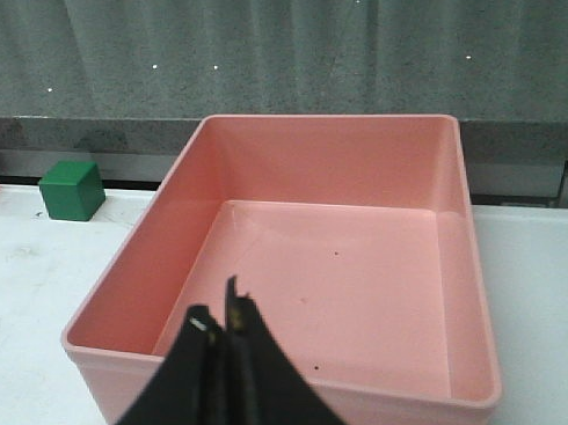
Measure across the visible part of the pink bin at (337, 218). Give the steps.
Actual size ≈ 24.1 cm
Edges: (87, 298), (485, 298)
Apparent size = 485 - 87 = 398 px
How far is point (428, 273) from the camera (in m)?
0.494
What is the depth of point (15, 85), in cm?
74.9
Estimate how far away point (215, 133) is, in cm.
58.4
